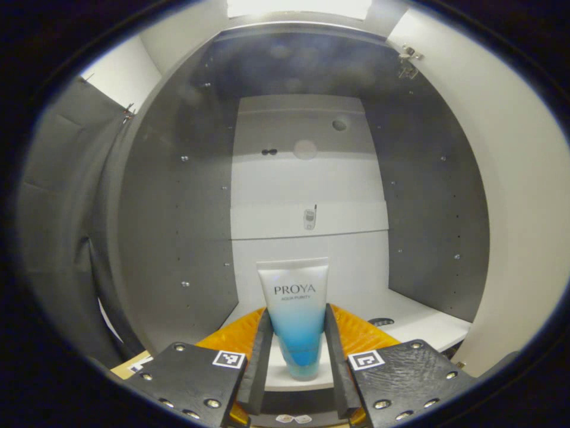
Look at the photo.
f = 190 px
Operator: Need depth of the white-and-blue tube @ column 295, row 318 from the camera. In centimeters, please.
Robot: Maybe 11 centimeters.
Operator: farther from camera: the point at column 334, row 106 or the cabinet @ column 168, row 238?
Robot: That would be the point at column 334, row 106.
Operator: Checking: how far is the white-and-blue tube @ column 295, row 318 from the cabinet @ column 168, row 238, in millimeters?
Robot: My estimate is 159 millimeters.
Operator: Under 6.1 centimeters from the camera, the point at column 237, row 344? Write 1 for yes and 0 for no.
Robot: 0
